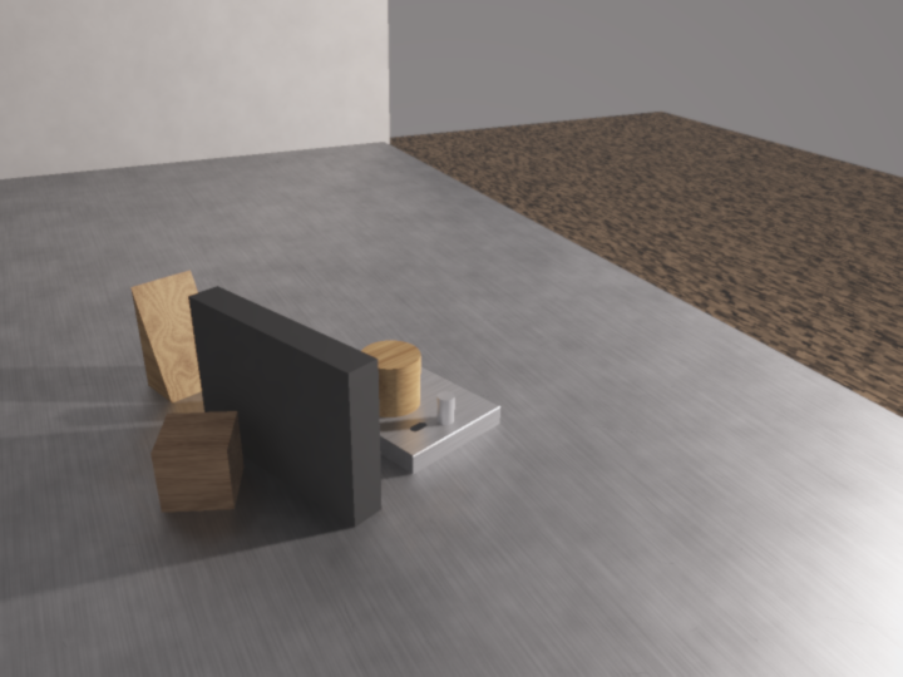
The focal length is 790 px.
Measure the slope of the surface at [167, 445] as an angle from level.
0°
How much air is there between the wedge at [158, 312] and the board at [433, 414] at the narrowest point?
4.9 inches
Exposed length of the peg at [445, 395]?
0.9 inches
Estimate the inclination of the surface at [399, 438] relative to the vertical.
89°
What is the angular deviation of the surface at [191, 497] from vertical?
0°
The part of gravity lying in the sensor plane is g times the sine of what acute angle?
63°
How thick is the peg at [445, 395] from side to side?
0.6 inches
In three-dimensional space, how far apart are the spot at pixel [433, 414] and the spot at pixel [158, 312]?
10.1 inches
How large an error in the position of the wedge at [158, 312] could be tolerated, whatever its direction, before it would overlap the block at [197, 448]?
4.0 inches
